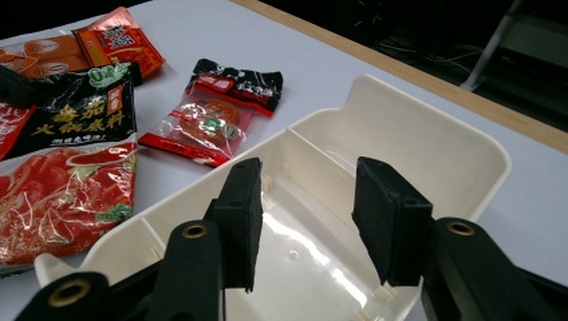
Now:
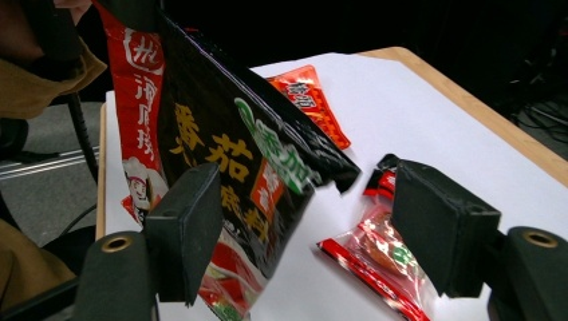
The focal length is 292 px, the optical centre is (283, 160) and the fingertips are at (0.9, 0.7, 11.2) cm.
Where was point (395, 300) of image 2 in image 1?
[207, 157]
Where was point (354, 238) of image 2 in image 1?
[168, 125]
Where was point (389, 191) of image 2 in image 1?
[204, 86]
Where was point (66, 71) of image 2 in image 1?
out of view
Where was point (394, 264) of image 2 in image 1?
[205, 131]
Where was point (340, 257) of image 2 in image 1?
[157, 142]
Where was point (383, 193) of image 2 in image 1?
[197, 87]
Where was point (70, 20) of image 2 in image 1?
out of view
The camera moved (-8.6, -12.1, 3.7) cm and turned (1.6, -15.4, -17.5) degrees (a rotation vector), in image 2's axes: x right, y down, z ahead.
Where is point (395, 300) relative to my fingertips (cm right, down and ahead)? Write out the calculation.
In image 1: (207, 157)
Lens distortion: small
Corrected for the turn = (207, 157) rotated by (-1.6, 15.4, 17.5) degrees = (289, 155)
Parallax in y = 155 - 300 = -145 px
Pixels from centre = 155 - 160 = -5 px
Depth = (focal length · move down - pixels from centre · move ahead) / parallax = (292 · (-12.1) - (-5) · 3.7) / (-145) = (-3533.2 - (-18.5)) / (-145) = -3514.7 / (-145) = 24.2 cm
Right of the camera ≈ 9.4 cm
Down from the camera ≈ 11.7 cm
Offset = (right, down, depth) - fingertips = (9.4, 11.7, 24.2) - (0.9, 0.7, 11.2) = (8.5, 11.0, 13.0) cm
Would the fingertips close on that exact spot? no
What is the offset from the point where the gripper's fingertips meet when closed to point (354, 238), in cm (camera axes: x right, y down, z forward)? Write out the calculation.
In image 1: (168, 125)
Lens distortion: small
Corrected for the turn = (168, 125) rotated by (-1.6, 15.4, 17.5) degrees = (264, 116)
Parallax in y = 116 - 238 = -122 px
Pixels from centre = 116 - 160 = -44 px
Depth = (focal length · move down - pixels from centre · move ahead) / parallax = (292 · (-12.1) - (-44) · 3.7) / (-122) = (-3533.2 - (-162.8)) / (-122) = -3370.4 / (-122) = 27.6 cm
Right of the camera = (x - centre x) · depth / focal length = (354 - 283) · 27.6 / 292 = 6.7 cm
Down from the camera = (y - centre y) · depth / focal length = (238 - 160) · 27.6 / 292 = 7.4 cm
Offset = (right, down, depth) - fingertips = (6.7, 7.4, 27.6) - (0.9, 0.7, 11.2) = (5.8, 6.7, 16.4) cm
Would the fingertips close on that exact spot? no
